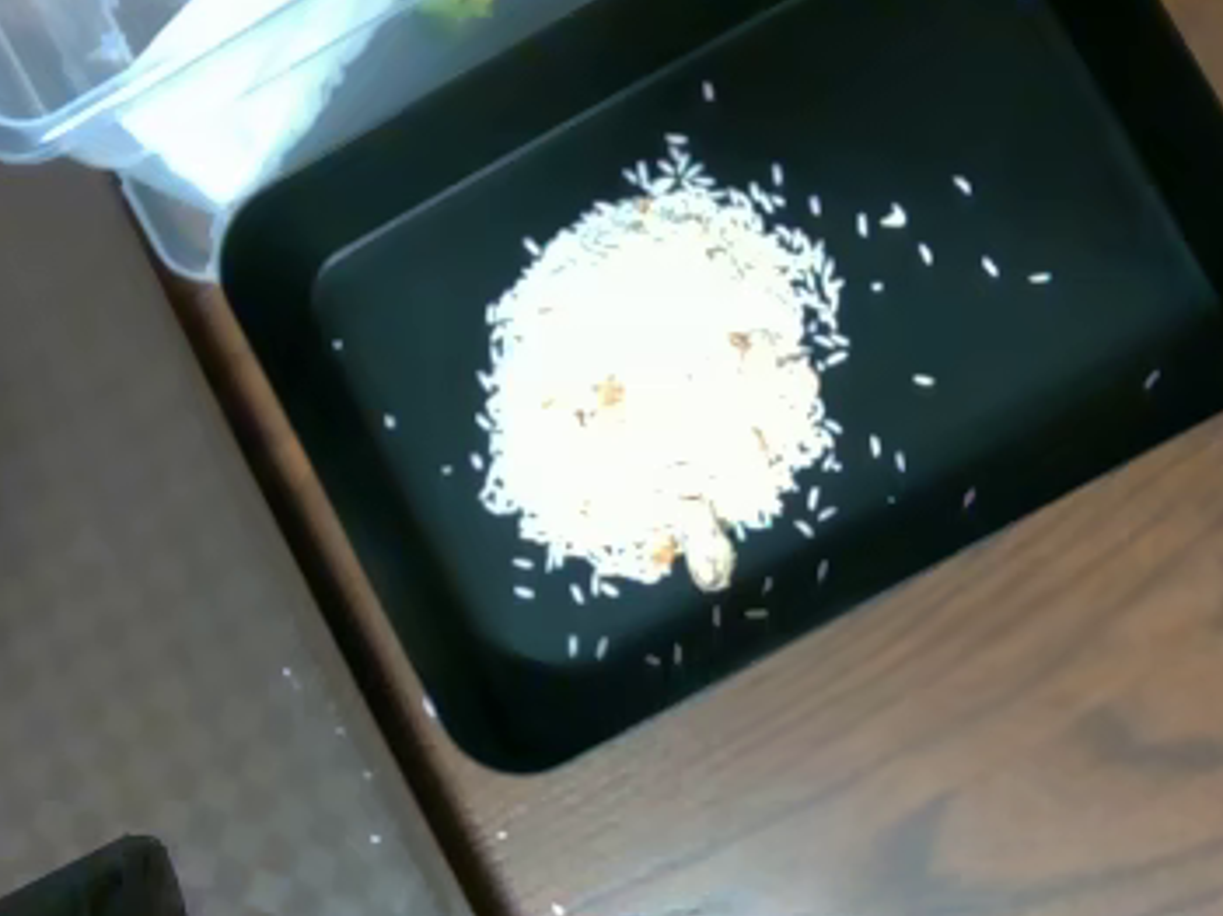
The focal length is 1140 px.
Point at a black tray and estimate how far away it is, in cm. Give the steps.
Pixel: (927, 43)
Endpoints: (338, 510), (1185, 56)
Apparent span = sqrt((1185 - 338)**2 + (510 - 56)**2) = 961 px
Physical span ~ 27.8 cm
Distance = focal length * physical span / apparent span = 1140 * 27.8 / 961 = 33.0 cm
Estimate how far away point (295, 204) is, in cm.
34.3
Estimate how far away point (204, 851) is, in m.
0.36
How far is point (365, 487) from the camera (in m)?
0.35
